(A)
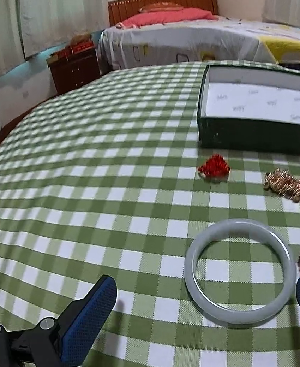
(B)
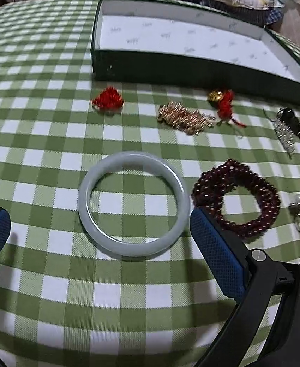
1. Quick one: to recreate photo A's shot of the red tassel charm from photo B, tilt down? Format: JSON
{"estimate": "no"}
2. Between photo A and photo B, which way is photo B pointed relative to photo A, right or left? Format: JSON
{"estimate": "right"}
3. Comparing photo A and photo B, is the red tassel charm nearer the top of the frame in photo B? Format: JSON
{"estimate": "yes"}
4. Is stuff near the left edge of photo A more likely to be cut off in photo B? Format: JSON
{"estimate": "yes"}
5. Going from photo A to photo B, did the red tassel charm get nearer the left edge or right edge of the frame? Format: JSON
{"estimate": "left edge"}
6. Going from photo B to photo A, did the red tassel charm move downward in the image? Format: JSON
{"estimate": "yes"}
